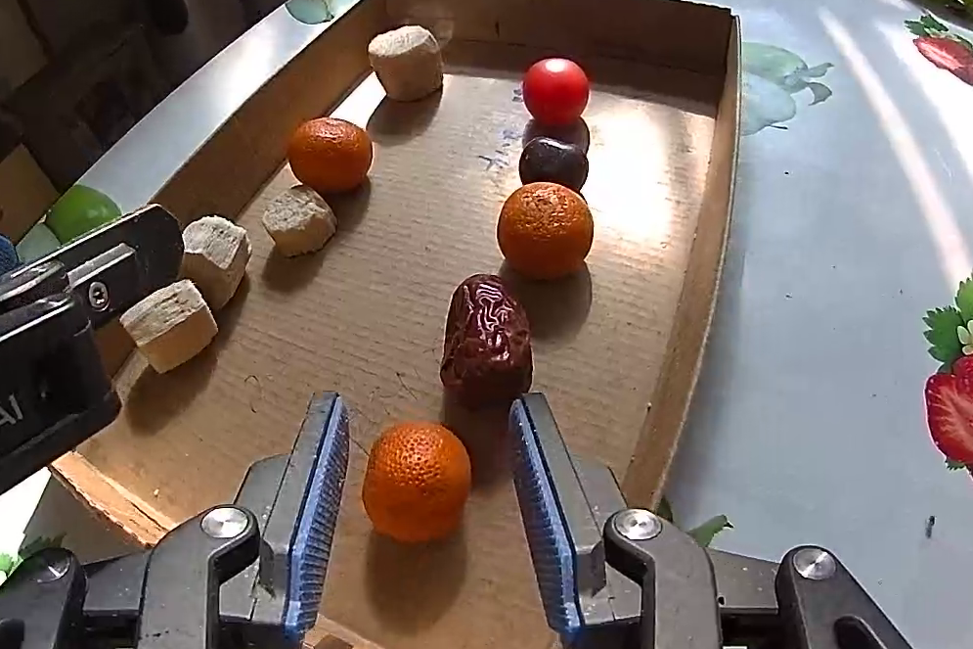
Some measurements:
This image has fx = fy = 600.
What distance separates the red tomato at (555, 88) from the wrinkled dark red date at (487, 341)? Roughly is fine.

About 13 centimetres

Work out which of the wrinkled dark red date and the dark round fruit is closer to the camera.

The wrinkled dark red date

Estimate the physical length of the wrinkled dark red date from the picture. Roughly is fine.

About 4 centimetres

